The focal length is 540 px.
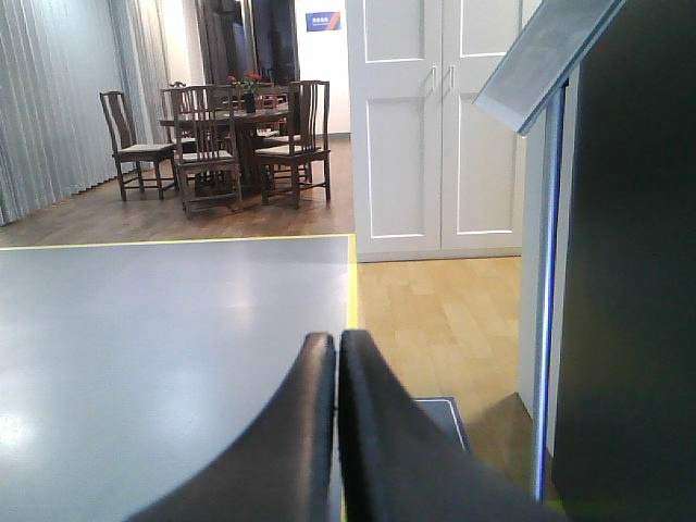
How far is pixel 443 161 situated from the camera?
2.533 metres

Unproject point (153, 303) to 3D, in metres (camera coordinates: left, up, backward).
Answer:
(0.539, -0.187, -1.621)

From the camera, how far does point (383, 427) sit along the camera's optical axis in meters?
0.077

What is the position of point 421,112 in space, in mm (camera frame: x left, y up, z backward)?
(-415, 603, -2469)

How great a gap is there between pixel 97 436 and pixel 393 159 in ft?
5.897

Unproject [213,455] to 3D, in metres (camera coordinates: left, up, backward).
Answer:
(0.340, -0.613, -1.548)

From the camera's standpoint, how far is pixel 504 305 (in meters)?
2.141

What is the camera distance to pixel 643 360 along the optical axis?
2.764 feet

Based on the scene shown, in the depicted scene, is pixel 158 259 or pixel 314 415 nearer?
pixel 314 415

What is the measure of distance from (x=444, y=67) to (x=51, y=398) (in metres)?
2.022

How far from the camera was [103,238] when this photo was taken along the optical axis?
349.8 centimetres

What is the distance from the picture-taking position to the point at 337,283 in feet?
8.088

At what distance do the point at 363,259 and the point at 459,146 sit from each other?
28.37 inches

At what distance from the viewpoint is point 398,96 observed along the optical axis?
2.448 m

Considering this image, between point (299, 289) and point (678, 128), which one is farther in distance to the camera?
point (299, 289)

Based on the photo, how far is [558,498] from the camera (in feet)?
4.140

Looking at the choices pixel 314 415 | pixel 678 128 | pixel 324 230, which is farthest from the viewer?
pixel 324 230

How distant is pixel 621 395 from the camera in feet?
3.031

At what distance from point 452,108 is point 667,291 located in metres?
1.833

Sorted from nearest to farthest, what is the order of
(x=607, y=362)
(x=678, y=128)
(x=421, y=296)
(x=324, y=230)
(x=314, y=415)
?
(x=314, y=415) < (x=678, y=128) < (x=607, y=362) < (x=421, y=296) < (x=324, y=230)

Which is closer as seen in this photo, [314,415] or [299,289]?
[314,415]

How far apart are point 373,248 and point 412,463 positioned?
2601 mm

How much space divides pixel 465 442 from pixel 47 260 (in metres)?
2.186
